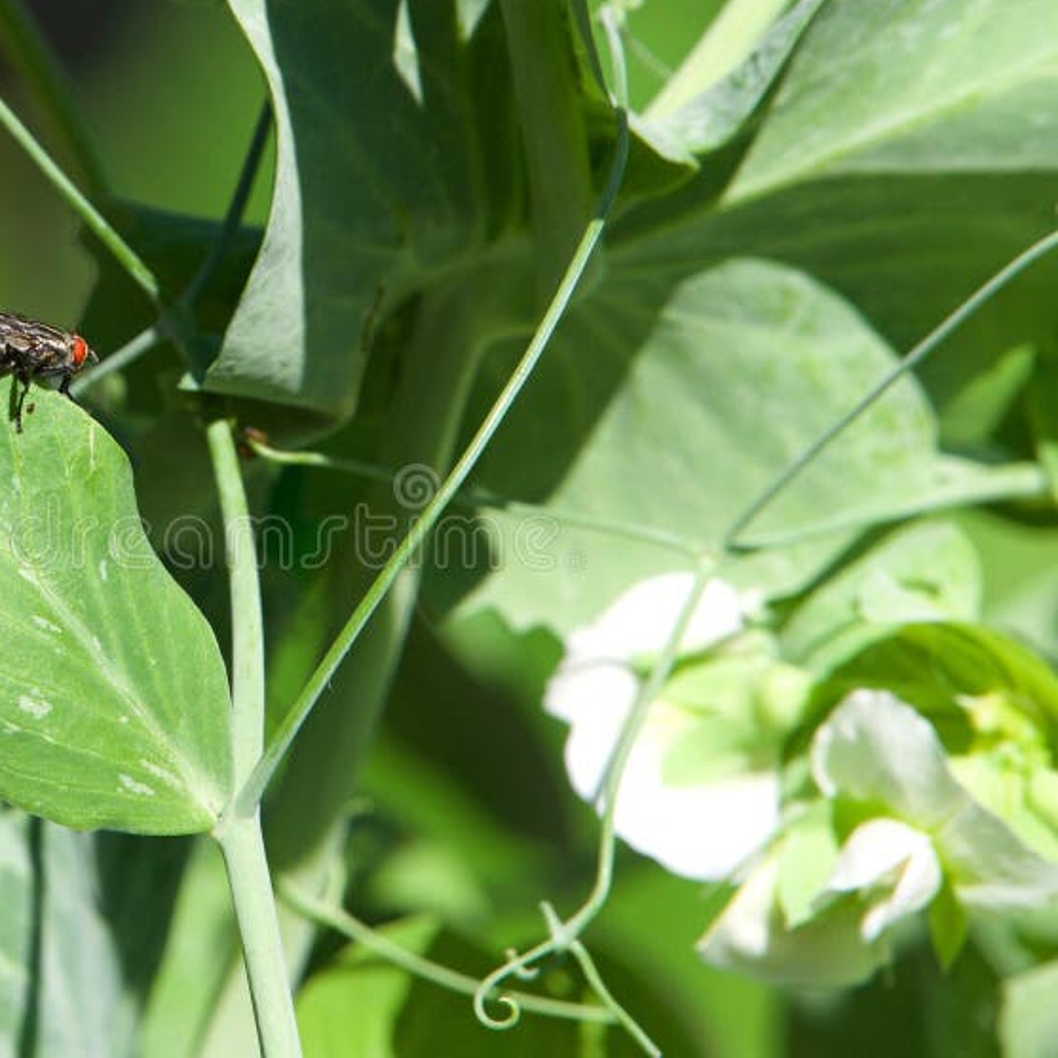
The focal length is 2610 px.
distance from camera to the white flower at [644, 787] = 0.154 m
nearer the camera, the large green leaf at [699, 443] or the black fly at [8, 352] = the black fly
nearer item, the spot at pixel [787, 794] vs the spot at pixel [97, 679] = the spot at pixel [97, 679]
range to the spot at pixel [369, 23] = 0.142 m
